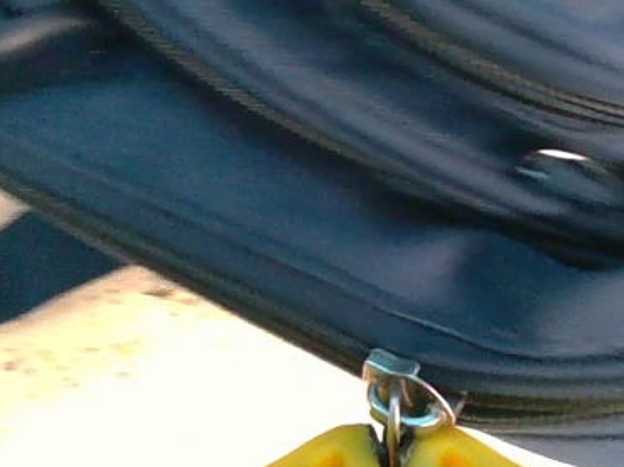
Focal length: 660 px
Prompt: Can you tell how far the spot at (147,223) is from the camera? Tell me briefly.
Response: 12.1cm from the camera.

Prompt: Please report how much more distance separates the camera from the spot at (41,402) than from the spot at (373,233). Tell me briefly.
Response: 5.1cm more distance.

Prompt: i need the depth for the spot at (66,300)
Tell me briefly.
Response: The depth is 17.3cm.

